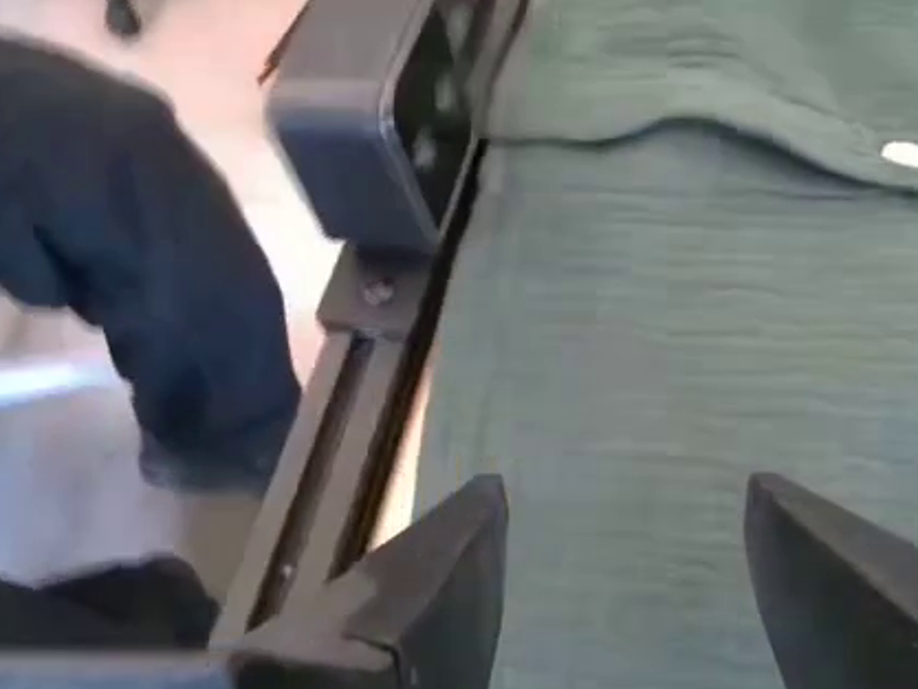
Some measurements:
Where should a highlight box go to cover the green cloth at (x=740, y=307), right or left? right
Which side of the white button at (x=905, y=152) would you tap to send it away from the middle of the picture, left or right? left
If the camera had to face away from the white button at (x=905, y=152), which way would it rotate, right or left? left
